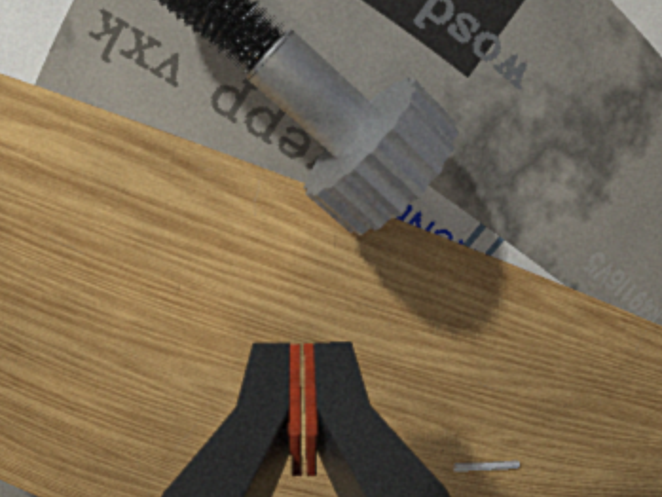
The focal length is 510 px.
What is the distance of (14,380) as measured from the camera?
180 millimetres

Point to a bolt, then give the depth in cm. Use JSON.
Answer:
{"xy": [306, 88], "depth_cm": 10.8}

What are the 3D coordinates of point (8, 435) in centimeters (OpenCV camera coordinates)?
(-15.0, 9.0, 19.7)

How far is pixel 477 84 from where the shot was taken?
0.135 metres

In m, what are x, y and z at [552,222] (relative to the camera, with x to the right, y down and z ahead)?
(0.072, -0.008, 0.155)

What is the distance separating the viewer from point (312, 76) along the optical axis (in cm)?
10.8

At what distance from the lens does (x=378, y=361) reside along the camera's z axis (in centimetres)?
17.7

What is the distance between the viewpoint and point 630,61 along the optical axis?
0.431ft

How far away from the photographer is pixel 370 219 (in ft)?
0.371

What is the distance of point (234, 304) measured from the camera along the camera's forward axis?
0.164 meters

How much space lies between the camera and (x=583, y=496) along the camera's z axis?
0.230m
